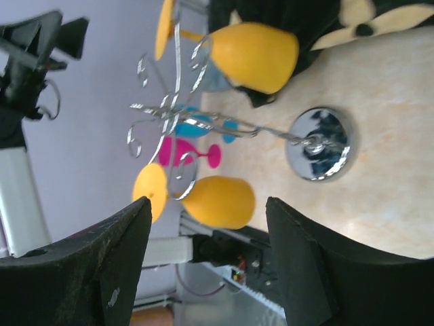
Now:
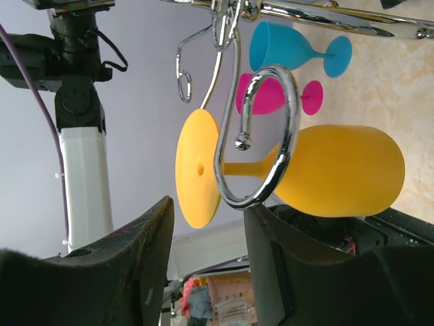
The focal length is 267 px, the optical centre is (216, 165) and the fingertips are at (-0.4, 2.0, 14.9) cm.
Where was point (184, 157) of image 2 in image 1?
[142, 185]
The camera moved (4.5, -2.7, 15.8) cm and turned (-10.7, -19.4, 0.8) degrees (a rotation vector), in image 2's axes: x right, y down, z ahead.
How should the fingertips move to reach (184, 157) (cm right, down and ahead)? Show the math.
Match in image 1: (142, 185)
Lens distortion: small
Corrected for the turn = (142, 185) rotated by (10.7, 19.4, -0.8) degrees = (234, 135)
Parallax in x = 234 - 184 = 50 px
Pixels from centre = 234 - 216 = 18 px
Depth = (focal length * move right - pixels from centre * move ahead) / parallax = (267 * 4.5 - 18 * 15.8) / 50 = (1201.5 - 284.4) / 50 = 917.1 / 50 = 18.3 cm
Right of the camera = (x - centre x) * depth / focal length = (184 - 216) * 18.3 / 267 = -2.2 cm
Down from the camera = (y - centre y) * depth / focal length = (157 - 165) * 18.3 / 267 = -0.5 cm
Offset = (right, down, depth) - fingertips = (-2.2, -0.5, 18.3) - (-0.4, 2.0, 14.9) = (-1.8, -2.5, 3.4) cm
Is that point where the fingertips would close? no
